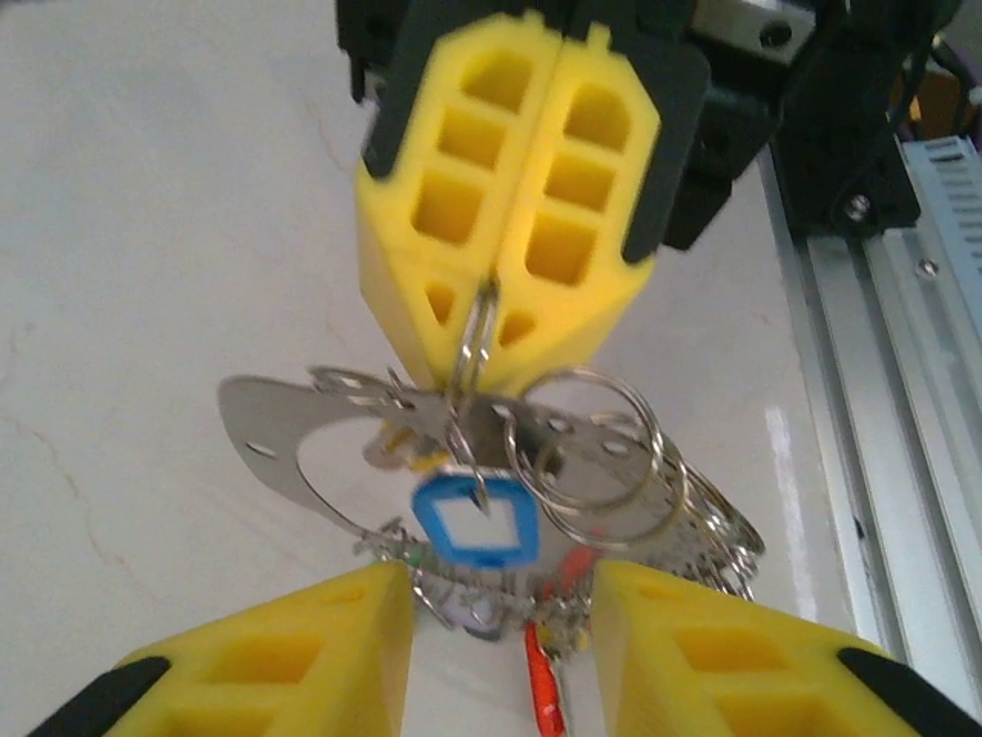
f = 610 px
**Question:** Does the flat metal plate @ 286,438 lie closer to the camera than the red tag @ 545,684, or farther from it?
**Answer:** closer

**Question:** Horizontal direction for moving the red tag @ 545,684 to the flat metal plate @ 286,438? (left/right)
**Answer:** left

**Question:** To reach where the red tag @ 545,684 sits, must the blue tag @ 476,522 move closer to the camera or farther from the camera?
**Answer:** farther

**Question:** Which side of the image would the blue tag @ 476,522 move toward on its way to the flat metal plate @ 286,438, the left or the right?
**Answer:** left

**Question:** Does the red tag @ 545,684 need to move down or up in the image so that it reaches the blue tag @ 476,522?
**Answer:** up

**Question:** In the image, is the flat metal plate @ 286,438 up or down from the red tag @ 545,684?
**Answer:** up

